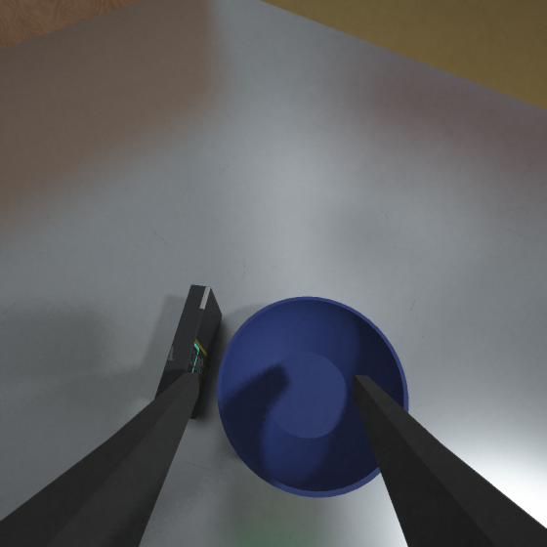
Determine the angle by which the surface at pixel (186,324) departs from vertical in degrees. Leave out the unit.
89
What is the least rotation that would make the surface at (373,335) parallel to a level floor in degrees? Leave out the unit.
73
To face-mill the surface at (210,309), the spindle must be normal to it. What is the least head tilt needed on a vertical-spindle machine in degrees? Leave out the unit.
90
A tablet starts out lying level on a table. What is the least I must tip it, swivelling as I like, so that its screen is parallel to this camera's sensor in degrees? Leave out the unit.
31
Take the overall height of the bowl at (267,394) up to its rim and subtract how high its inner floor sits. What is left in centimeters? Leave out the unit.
2.9
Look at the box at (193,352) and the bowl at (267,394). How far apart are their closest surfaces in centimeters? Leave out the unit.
1.3
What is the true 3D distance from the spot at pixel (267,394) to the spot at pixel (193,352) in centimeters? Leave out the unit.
4.9
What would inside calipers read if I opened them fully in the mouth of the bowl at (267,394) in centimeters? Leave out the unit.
8.4
